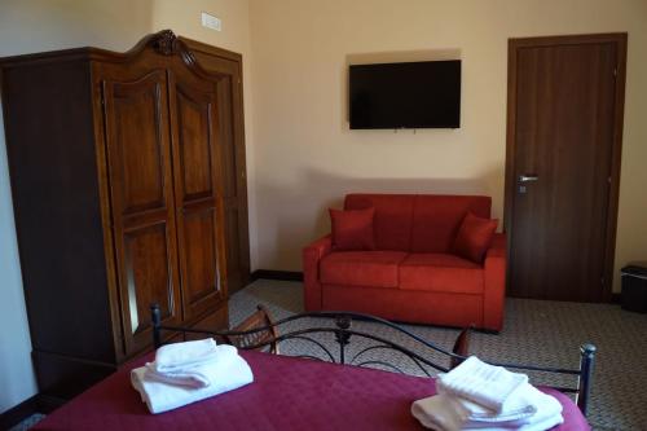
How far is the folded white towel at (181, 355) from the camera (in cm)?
164.4
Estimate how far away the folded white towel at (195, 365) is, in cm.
157.0
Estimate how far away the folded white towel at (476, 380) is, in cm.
144.0
